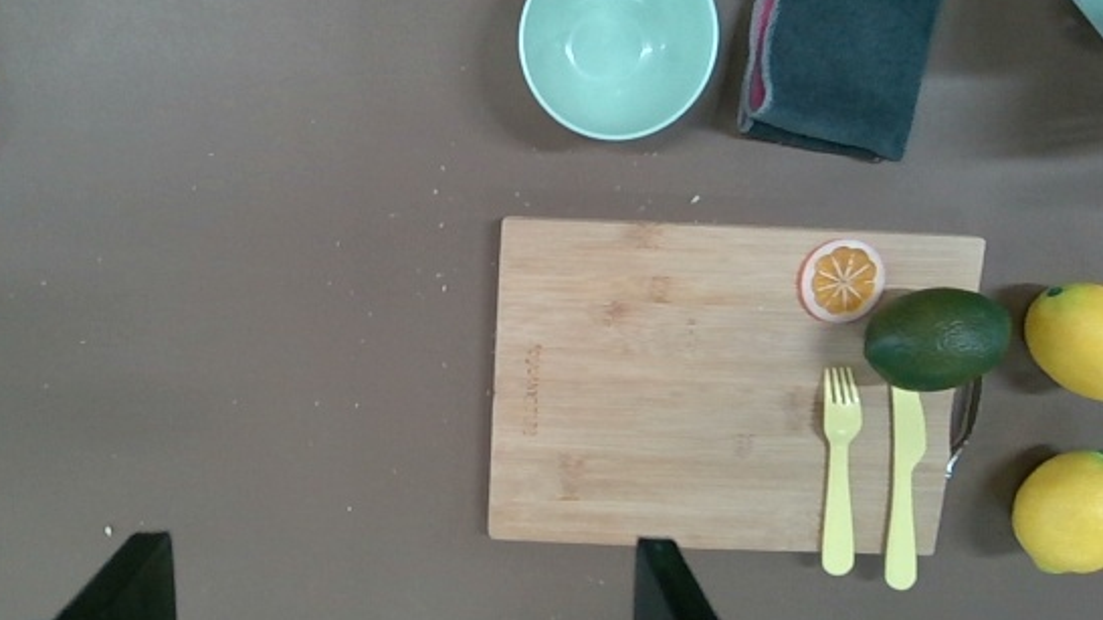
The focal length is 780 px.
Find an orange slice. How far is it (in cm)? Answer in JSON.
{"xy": [843, 277], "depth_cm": 52.3}
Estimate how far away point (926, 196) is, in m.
0.53
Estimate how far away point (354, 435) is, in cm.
57.3
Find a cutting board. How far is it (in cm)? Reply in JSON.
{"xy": [663, 354], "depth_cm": 54.1}
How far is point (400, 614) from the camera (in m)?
0.60
